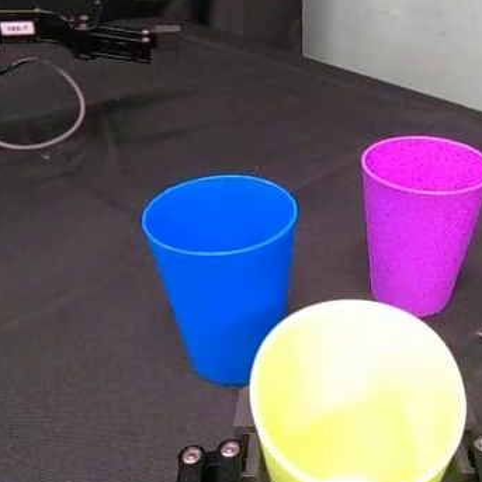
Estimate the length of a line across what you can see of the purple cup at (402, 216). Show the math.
Physical span ≈ 5.3 cm
Edge pixels: (366, 204), (470, 240)
Span in the image = √((470 − 366)² + (240 − 204)²) = 110 px
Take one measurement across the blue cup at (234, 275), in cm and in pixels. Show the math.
Physical span ≈ 5.4 cm
Edge pixels: (169, 299), (291, 255)
Span in the image = √((291 − 169)² + (299 − 255)²) = 130 px
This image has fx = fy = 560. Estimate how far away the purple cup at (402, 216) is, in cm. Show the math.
Depth = focal length × physical span / span in the image = 560 × 5.3 / 110 = 27.0 cm
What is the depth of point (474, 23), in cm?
79.8
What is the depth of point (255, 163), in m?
0.45
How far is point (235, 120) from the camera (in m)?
0.53
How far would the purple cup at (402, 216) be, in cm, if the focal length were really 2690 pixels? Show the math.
Depth = focal length × physical span / span in the image = 2690 × 5.3 / 110 = 129.6 cm
